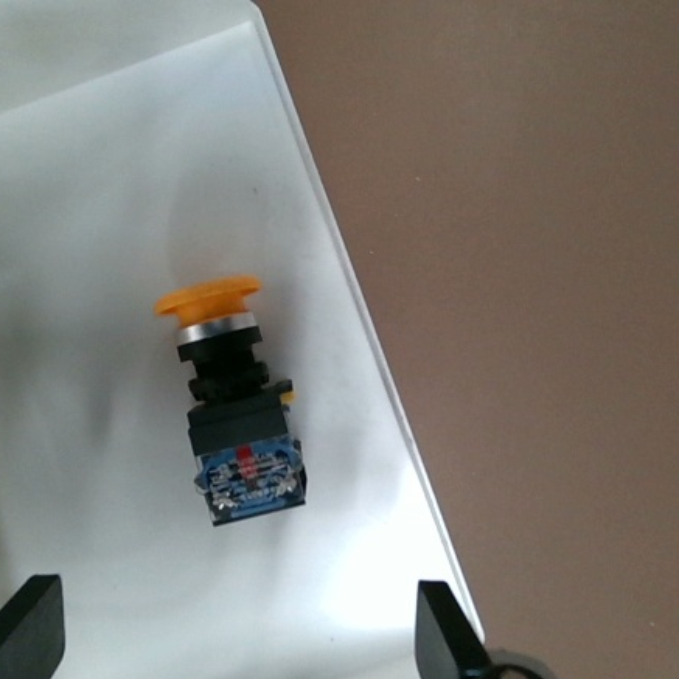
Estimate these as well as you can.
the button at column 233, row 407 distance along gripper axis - 45 mm.
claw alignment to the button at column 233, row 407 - Left: 6 mm / up: 44 mm.
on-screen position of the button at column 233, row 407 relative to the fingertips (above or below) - Above.
